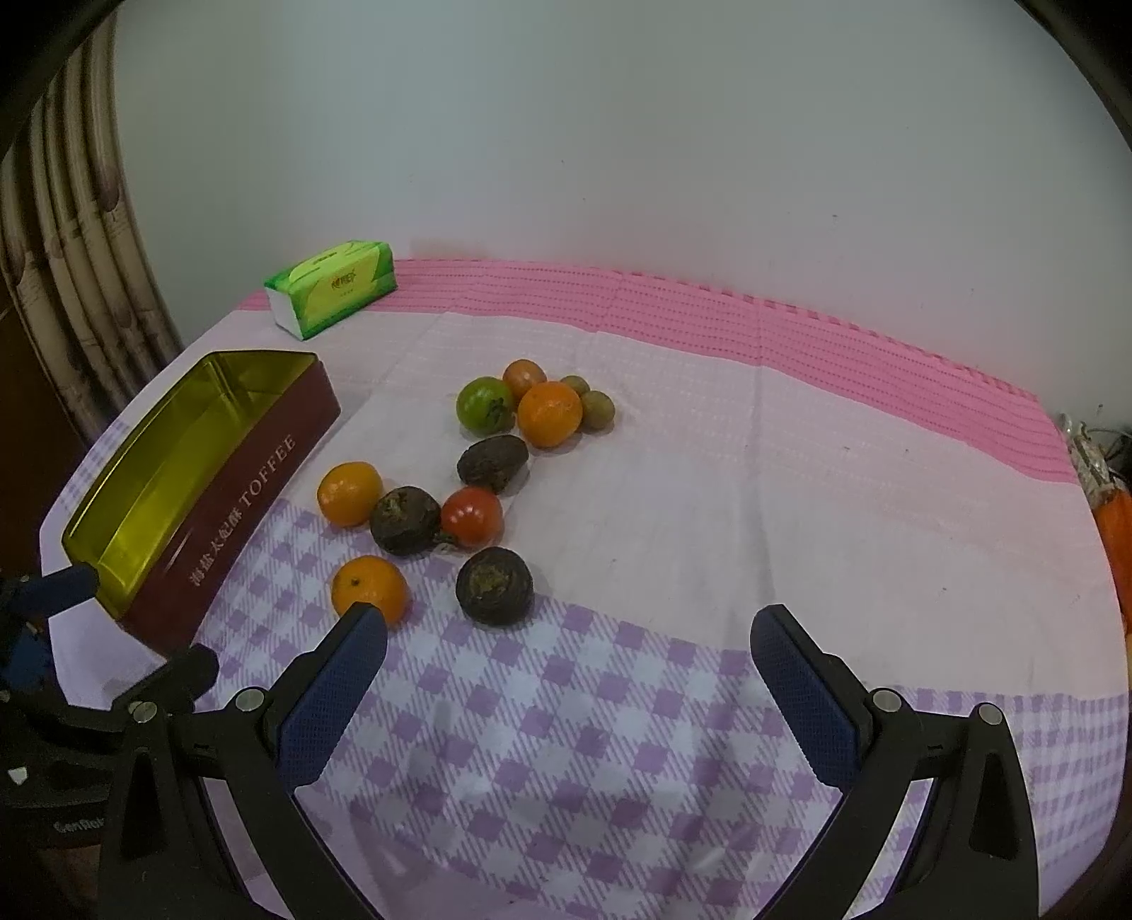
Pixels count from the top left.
(1) Before I do anything, I need to know how wide the dark fruit at (494,584) is. In cm, please. Roughly is fine. Digits only.
Solution: 4
